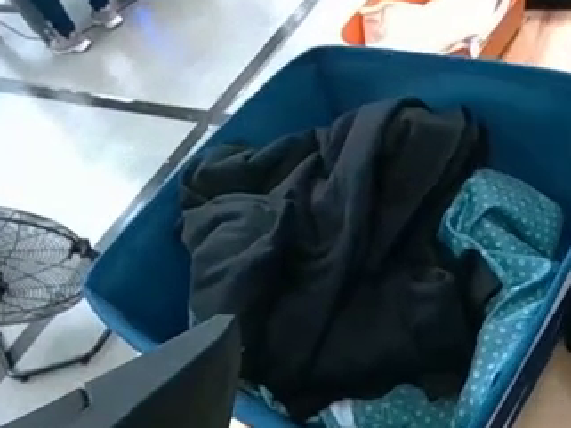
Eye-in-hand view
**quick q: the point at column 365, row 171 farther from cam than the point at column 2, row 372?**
no

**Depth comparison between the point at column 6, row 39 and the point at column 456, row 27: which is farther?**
the point at column 6, row 39

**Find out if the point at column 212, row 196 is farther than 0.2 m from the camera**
yes

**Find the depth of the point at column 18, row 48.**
3.498 m

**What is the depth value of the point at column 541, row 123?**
0.386 m

